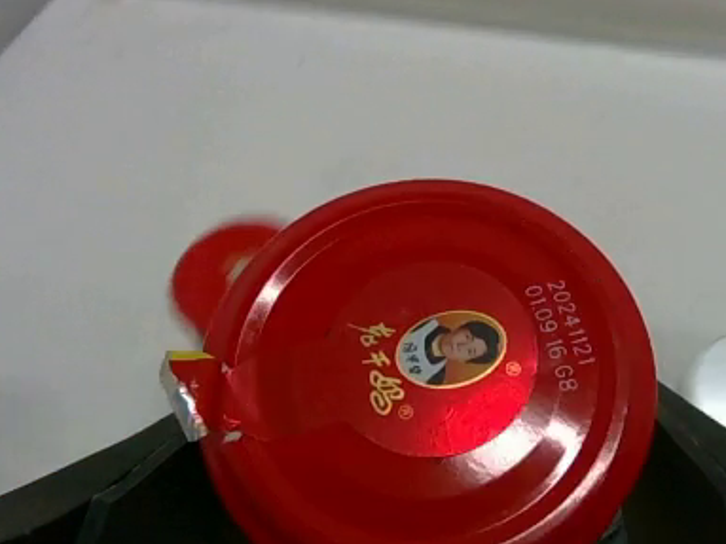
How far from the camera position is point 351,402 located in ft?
0.342

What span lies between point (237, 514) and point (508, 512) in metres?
0.037

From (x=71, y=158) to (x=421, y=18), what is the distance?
1.012 ft

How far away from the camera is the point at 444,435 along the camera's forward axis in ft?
0.326

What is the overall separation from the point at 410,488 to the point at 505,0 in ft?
1.972

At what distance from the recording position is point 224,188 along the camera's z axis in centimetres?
57.2

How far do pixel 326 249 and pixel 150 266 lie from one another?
45.0 cm

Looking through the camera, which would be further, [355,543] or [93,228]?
[93,228]

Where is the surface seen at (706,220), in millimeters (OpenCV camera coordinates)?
(226, -34, 467)

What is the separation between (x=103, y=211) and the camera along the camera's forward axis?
585 millimetres

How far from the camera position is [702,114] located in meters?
0.518

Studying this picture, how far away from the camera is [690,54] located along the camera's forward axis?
556 millimetres

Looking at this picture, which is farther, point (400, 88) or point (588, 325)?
point (400, 88)

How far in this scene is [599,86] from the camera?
555 millimetres

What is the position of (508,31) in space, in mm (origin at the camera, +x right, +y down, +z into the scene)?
(121, -200, 611)

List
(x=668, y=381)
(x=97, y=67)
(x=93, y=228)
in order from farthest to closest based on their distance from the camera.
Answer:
(x=97, y=67), (x=93, y=228), (x=668, y=381)

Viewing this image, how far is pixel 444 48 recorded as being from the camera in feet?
2.014

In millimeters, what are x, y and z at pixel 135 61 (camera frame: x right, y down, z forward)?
(-195, -183, 684)

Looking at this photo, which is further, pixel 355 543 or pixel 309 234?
pixel 309 234

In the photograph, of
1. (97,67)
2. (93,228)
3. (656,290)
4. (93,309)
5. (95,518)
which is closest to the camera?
(95,518)

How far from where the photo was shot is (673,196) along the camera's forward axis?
484mm

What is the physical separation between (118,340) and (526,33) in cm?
39.1

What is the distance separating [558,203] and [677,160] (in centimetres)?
9.2
